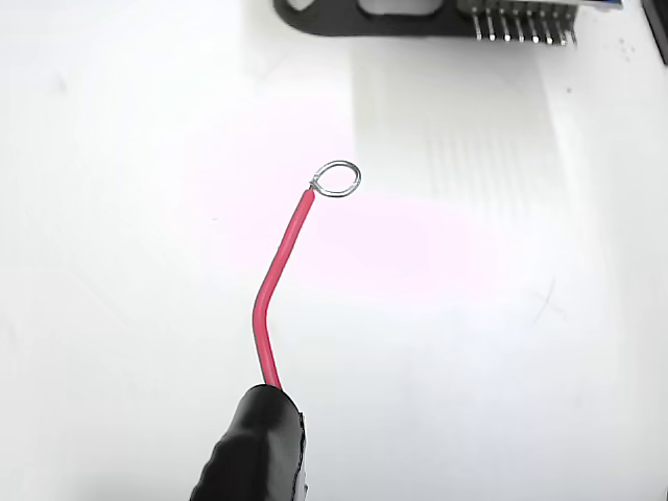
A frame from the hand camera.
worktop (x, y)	(500, 314)
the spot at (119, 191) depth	300 mm.
